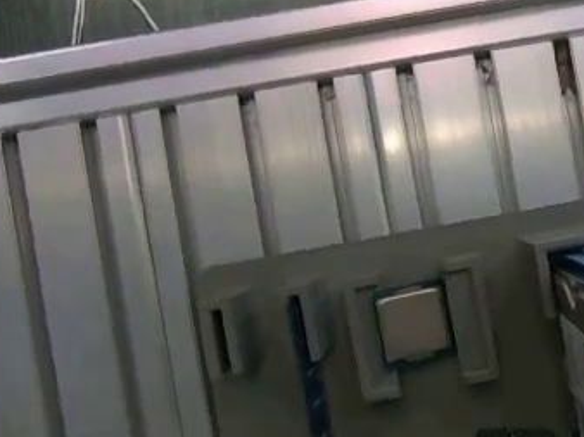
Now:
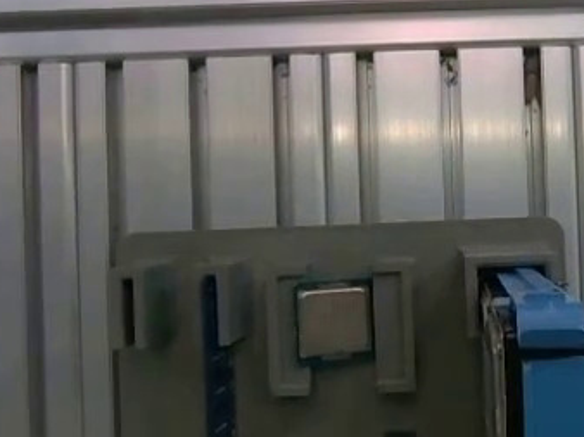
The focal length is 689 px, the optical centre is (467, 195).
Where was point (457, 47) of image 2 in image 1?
[490, 49]
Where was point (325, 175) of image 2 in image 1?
[383, 187]
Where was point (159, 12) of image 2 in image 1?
[204, 54]
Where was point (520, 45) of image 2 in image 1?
[550, 39]
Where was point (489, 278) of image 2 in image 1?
[560, 261]
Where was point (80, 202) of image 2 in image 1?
[153, 245]
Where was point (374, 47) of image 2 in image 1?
[412, 60]
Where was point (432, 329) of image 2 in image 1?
[506, 317]
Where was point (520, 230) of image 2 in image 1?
[576, 213]
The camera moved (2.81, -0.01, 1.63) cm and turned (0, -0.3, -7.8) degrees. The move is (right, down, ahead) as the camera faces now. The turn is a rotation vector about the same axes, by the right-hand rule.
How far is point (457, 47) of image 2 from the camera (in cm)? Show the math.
Same point in image 1: (490, 49)
Lens distortion: small
With the camera's turn undone = (490, 49) rotated by (0, 0.3, 7.8) degrees = (513, 54)
Parallax in x = 513 − 457 = 56 px
Pixels from centre = 513 − 467 = 46 px
Depth = (focal length × move right − pixels from centre × move ahead) / parallax = (689 × 2.81 − 46 × 1.63) / 56 = (1936.09 − 74.98) / 56 = 1861.11 / 56 = 33.2 cm
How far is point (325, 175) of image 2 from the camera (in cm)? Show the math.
Same point in image 1: (383, 187)
Lens distortion: small
With the camera's turn undone = (383, 187) rotated by (0, 0.3, 7.8) degrees = (389, 176)
Parallax in x = 389 − 325 = 64 px
Pixels from centre = 389 − 467 = -78 px
Depth = (focal length × move right − pixels from centre × move ahead) / parallax = (689 × 2.81 − (-78) × 1.63) / 64 = (1936.09 − (-127.14)) / 64 = 2063.23 / 64 = 32.2 cm
